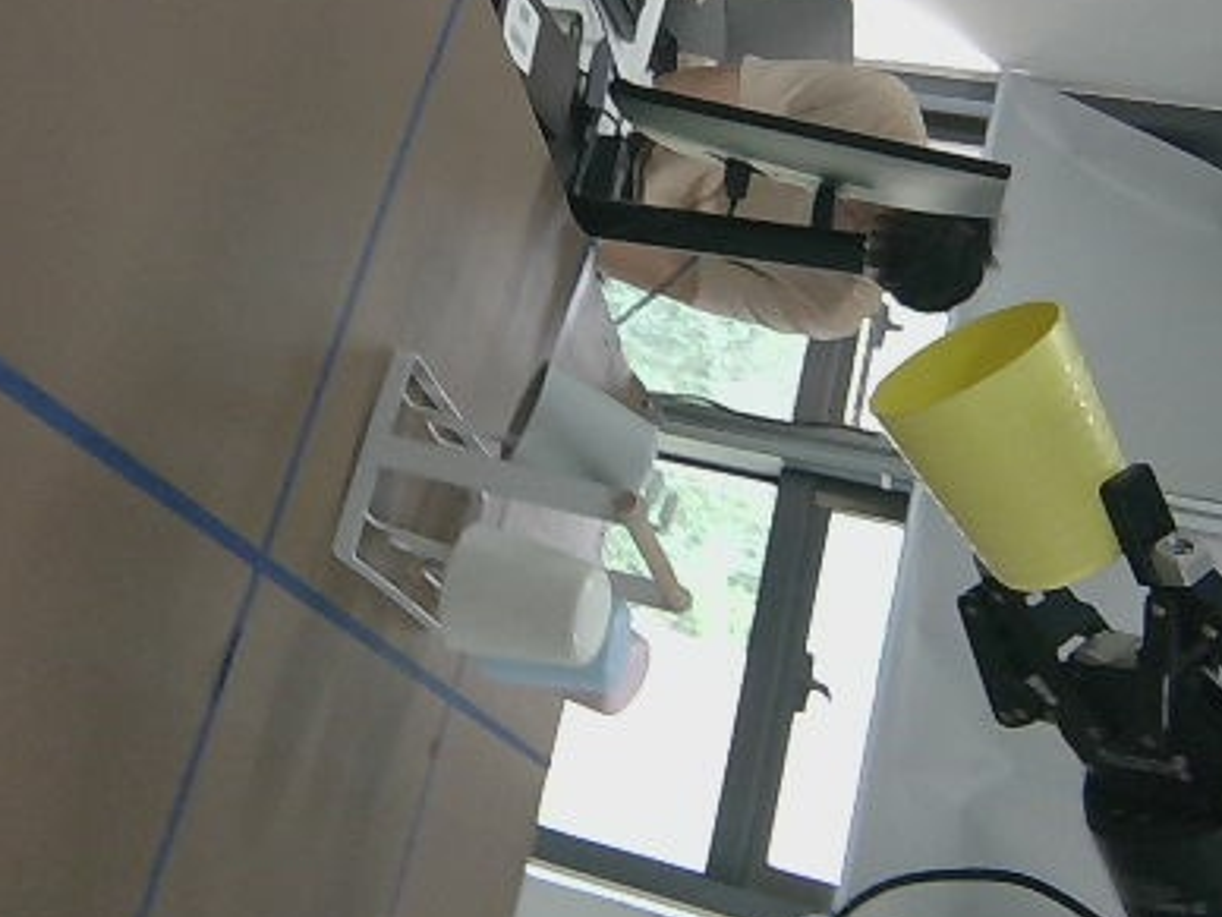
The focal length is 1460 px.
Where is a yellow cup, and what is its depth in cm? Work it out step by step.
Pixel: (999, 414)
Endpoints: (937, 493), (1103, 416)
Apparent span = sqrt((1103 - 937)^2 + (493 - 416)^2) = 183 px
Real span: about 7.4 cm
Depth = focal length * real span / apparent span = 1460 * 7.4 / 183 = 59.0 cm
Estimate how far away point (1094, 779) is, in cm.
65.8
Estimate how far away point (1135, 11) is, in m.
2.791
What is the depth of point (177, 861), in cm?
74.4
